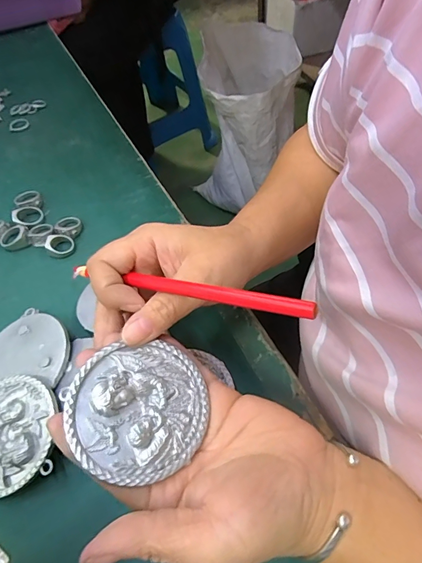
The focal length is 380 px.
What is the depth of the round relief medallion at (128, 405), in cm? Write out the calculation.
Opposite edges: (63, 413), (210, 413)
True span ≈ 7.9 cm
Span in pixels = 210 − 63 = 147 px
Depth = focal length × true span / span in pixels = 380 × 7.9 / 147 = 20.4 cm
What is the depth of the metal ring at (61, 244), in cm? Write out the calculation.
Opposite edges: (44, 246), (75, 246)
True span ≈ 2.9 cm
Span in pixels = 75 − 44 = 31 px
Depth = focal length × true span / span in pixels = 380 × 2.9 / 31 = 35.5 cm
